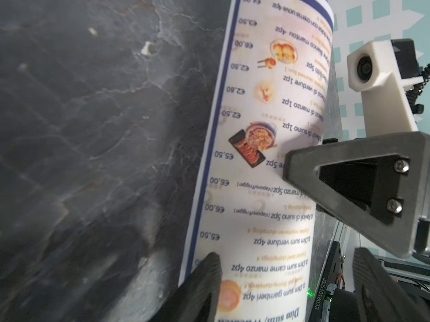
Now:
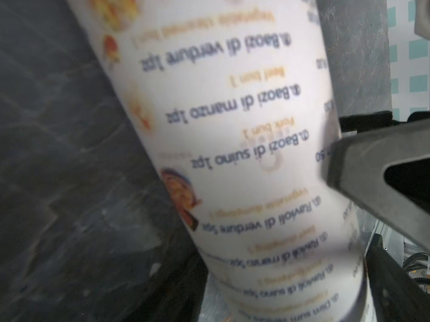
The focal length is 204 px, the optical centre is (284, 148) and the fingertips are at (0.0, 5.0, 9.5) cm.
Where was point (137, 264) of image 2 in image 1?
[128, 257]
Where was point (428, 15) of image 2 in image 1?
[355, 76]
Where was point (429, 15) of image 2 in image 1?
[356, 76]
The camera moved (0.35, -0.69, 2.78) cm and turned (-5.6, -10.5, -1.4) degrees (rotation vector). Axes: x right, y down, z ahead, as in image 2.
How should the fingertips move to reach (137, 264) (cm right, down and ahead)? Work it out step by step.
In image 1: (128, 257)
Lens distortion: small
With the camera's turn undone = (128, 257) rotated by (5.6, 10.5, 1.4) degrees = (183, 220)
Parallax in x = 183 - 137 = 46 px
Pixels from centre = 183 - 284 = -101 px
Depth = (focal length · move right - pixels from centre · move ahead) / parallax = (204 · 0.35 - (-101) · 2.78) / 46 = (71.4 - (-280.78)) / 46 = 352.18 / 46 = 7.7 cm
Right of the camera ≈ -5.5 cm
Down from the camera ≈ 4.1 cm
Offset = (right, down, depth) - fingertips = (-5.5, 4.1, 7.7) - (0.0, 5.0, 9.5) = (-5.5, -0.9, -1.8) cm
Between the fingers? no
